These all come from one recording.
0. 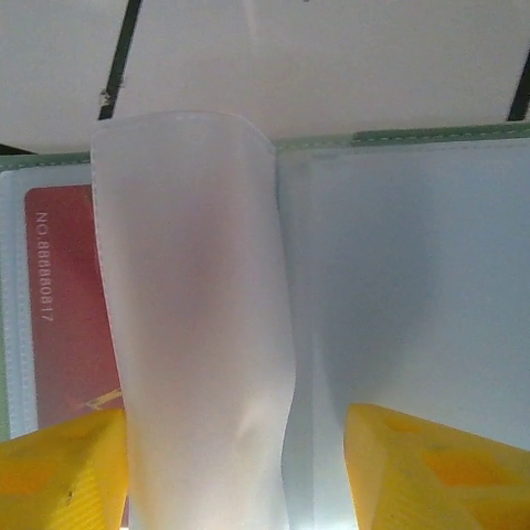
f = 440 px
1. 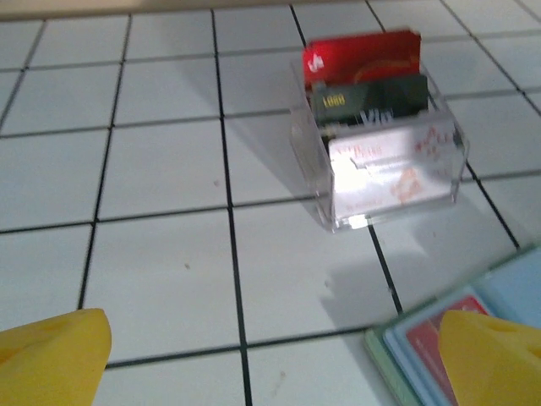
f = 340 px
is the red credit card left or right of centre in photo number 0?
left
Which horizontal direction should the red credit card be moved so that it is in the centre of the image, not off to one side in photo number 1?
left
